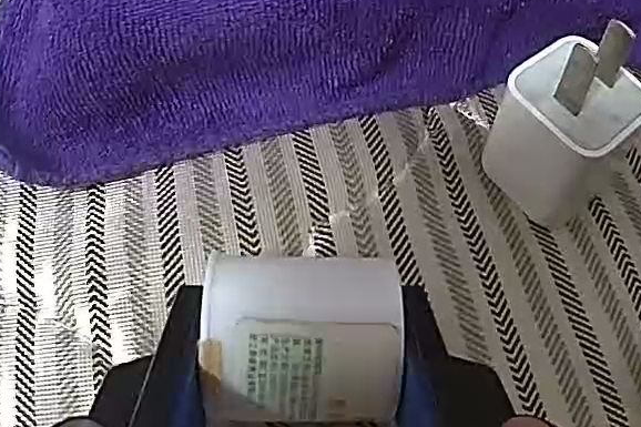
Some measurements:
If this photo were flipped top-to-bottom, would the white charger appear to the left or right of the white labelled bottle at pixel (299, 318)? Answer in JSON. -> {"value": "right"}
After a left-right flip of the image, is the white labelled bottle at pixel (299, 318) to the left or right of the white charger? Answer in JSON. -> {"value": "right"}
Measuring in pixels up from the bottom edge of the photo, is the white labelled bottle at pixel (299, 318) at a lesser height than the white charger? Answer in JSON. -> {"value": "yes"}
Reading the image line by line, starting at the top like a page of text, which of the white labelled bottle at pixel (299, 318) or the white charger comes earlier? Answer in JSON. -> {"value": "the white charger"}
